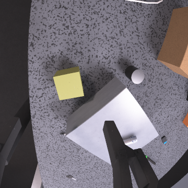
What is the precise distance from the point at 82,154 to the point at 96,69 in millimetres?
265

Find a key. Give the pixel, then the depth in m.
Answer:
(70, 177), 0.406 m

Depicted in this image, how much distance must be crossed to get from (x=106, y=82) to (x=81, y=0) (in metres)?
0.174

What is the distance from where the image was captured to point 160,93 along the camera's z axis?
0.286m

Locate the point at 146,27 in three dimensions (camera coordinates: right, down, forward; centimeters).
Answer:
(11.7, -13.8, 21.5)

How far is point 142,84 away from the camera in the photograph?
0.880 feet

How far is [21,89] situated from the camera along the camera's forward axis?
0.998m

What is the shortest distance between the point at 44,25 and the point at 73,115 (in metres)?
0.199

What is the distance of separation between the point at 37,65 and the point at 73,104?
11.5 centimetres

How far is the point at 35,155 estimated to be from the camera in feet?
4.641

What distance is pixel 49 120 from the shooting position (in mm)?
278

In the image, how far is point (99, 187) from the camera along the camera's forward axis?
0.486 metres

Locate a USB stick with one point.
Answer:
(164, 139)

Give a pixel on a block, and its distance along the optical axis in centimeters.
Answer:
(68,83), 19.8 centimeters

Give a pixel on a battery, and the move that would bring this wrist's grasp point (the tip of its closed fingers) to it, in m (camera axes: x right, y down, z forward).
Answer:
(130,140), offset (0.112, 0.065, 0.119)

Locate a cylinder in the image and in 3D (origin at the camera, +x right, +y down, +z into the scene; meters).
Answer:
(134, 74), at (0.077, -0.036, 0.218)

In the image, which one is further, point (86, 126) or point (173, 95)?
point (173, 95)

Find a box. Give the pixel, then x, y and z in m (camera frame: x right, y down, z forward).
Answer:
(110, 108), at (0.028, 0.025, 0.207)

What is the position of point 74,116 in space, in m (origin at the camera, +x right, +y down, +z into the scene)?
(-0.042, 0.049, 0.258)

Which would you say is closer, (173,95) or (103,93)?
(103,93)

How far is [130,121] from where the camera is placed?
226 mm

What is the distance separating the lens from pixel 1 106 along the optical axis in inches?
41.05
